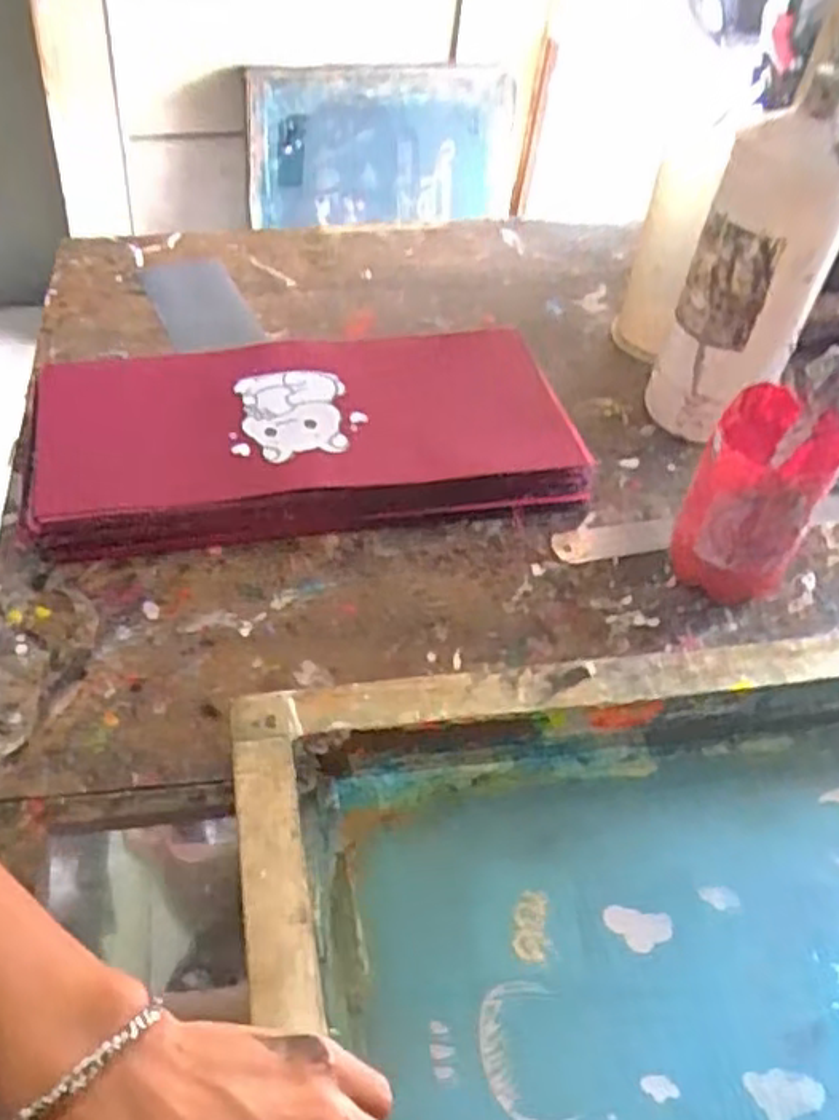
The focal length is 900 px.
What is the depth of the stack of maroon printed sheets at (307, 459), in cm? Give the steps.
Endpoints: (28, 470), (571, 418)
Real span ~ 38.3 cm
Span in pixels = sqrt((571 - 28)**2 + (470 - 418)**2) = 545 px
Depth = focal length * real span / span in pixels = 900 * 38.3 / 545 = 63.2 cm
